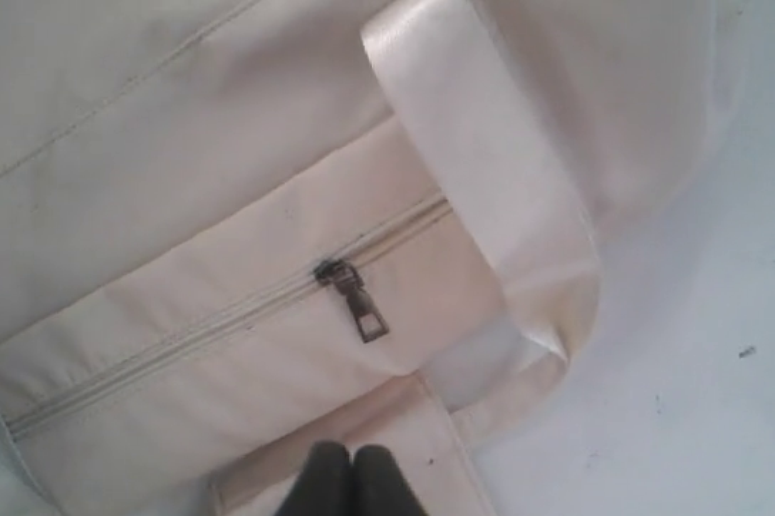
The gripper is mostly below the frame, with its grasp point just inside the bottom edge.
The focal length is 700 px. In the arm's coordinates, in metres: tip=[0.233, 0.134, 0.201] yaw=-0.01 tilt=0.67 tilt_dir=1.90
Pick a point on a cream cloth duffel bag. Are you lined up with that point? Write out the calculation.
Cream cloth duffel bag: at (225, 234)
Spot straight below the gripper: (454, 505)
Error right in the picture ≈ -0.073 m
Error up in the picture ≈ 0.094 m
Picture right, in the arm's axes = (cos(yaw), sin(yaw)) = (cos(-0.01), sin(-0.01)) = (1.000, -0.010)
Picture up, in the arm's axes = (-sin(yaw), cos(yaw)) = (0.010, 1.000)
Move = error right × picture right + error up × picture up = -0.073 × (1.000, -0.010) + 0.094 × (0.010, 1.000) = (-0.072, 0.095) m
New position = tip + move = (0.233, 0.134) + (-0.072, 0.095) = (0.161, 0.229) m
Distance to move = √((-0.072)² + 0.095²) = 0.119 m
Lined up (within 0.02 m)? 0.119 ≥ 0.02, so no
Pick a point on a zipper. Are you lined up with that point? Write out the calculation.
Zipper: at (339, 271)
Spot straight below the gripper: (454, 505)
Error right in the picture ≈ -0.034 m
Error up in the picture ≈ 0.083 m
Picture right, in the arm's axes = (cos(yaw), sin(yaw)) = (cos(-0.01), sin(-0.01)) = (1.000, -0.010)
Picture up, in the arm's axes = (-sin(yaw), cos(yaw)) = (0.010, 1.000)
Move = error right × picture right + error up × picture up = -0.034 × (1.000, -0.010) + 0.083 × (0.010, 1.000) = (-0.033, 0.083) m
New position = tip + move = (0.233, 0.134) + (-0.033, 0.083) = (0.200, 0.217) m
Distance to move = √((-0.033)² + 0.083²) = 0.089 m
Lined up (within 0.02 m)? 0.089 ≥ 0.02, so no
